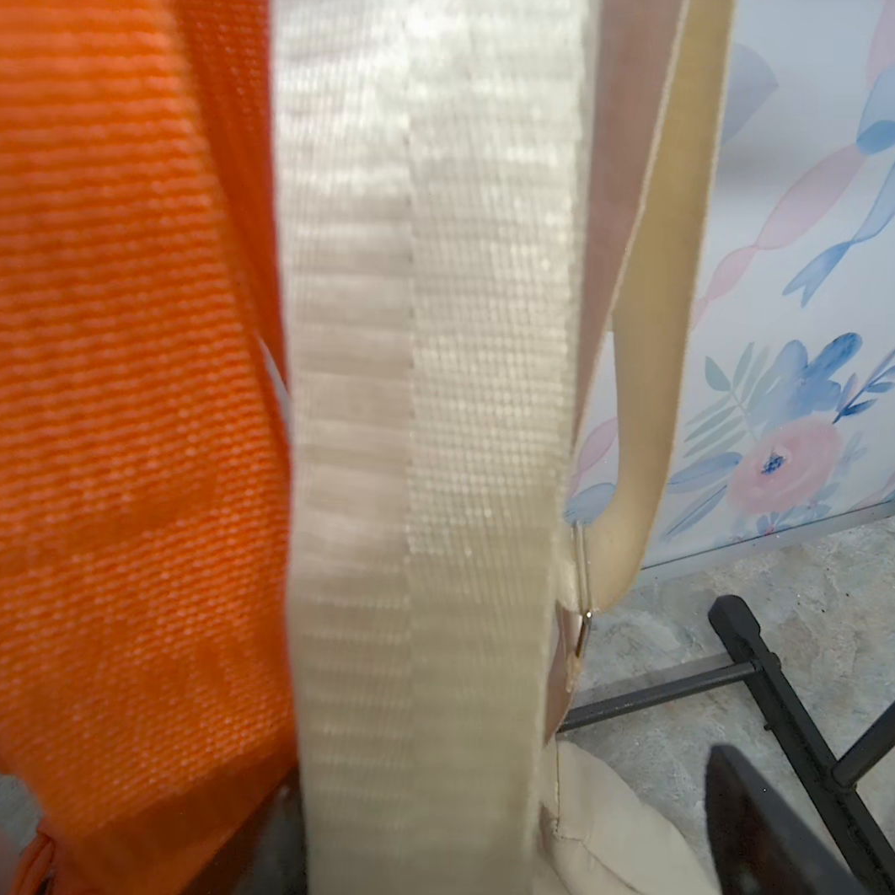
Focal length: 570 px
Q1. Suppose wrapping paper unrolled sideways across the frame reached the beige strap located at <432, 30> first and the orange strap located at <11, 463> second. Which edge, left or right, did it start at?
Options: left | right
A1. right

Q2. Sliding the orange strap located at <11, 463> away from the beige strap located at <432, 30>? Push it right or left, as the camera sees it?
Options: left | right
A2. left

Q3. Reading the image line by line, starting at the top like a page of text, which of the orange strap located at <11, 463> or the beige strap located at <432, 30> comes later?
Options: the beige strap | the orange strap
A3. the orange strap

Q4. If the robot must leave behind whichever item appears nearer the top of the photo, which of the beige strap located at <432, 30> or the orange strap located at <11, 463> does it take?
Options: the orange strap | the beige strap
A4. the orange strap

